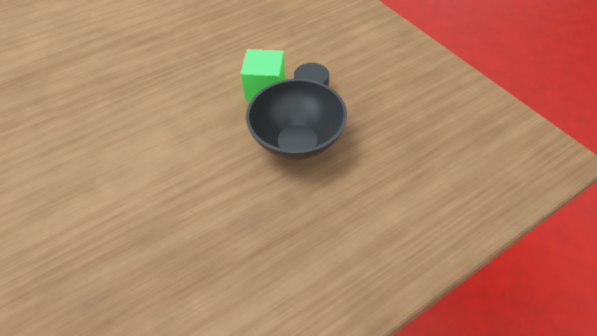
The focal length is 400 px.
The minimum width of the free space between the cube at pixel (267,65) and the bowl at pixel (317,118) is 1.1 centimeters.
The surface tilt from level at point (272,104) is 60°.
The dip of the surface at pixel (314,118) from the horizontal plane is 49°.
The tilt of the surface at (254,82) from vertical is 0°.
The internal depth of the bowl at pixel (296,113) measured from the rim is 4.2 centimeters.
